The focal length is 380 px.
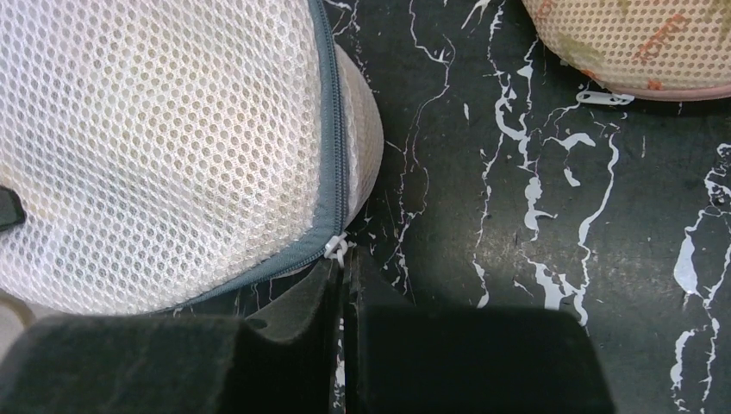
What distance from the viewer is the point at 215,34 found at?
12.2 centimetres

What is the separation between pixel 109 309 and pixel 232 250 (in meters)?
0.051

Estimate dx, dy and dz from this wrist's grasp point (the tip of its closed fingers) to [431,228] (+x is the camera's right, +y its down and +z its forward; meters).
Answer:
(0.046, -0.007, 0.066)

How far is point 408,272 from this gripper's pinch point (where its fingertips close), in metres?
0.076

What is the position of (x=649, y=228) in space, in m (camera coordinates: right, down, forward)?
(0.136, 0.008, 0.178)

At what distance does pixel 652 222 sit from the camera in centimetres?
17.8

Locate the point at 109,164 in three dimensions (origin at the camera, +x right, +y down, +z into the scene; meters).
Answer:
(-0.088, -0.016, 0.127)

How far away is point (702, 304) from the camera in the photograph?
16.6cm

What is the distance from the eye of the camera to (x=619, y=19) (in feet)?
0.549

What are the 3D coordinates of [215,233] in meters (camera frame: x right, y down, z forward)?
(-0.052, 0.008, 0.127)

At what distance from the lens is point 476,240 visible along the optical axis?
0.206 meters

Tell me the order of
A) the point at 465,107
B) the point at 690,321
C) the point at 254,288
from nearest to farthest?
the point at 690,321 → the point at 465,107 → the point at 254,288

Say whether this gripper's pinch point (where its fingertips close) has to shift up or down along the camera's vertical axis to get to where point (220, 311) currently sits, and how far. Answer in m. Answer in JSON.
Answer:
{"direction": "down", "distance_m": 0.052}

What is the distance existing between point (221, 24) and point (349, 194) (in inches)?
2.75

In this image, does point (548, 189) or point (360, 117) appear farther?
point (548, 189)

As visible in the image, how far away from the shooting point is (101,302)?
0.131m

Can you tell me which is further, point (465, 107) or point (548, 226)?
point (465, 107)

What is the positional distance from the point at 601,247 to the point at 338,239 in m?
0.138

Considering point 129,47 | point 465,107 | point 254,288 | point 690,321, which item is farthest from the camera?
point 254,288

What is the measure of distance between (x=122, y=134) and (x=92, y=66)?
24mm

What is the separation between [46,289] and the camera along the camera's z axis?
133mm

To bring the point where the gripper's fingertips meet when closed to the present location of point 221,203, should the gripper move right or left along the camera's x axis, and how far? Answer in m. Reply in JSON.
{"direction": "left", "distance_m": 0.040}

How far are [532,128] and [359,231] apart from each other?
115 mm

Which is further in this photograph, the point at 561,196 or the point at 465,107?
the point at 465,107

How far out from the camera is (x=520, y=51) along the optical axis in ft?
0.708

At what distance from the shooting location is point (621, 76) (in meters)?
0.173

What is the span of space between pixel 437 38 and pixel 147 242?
0.202m
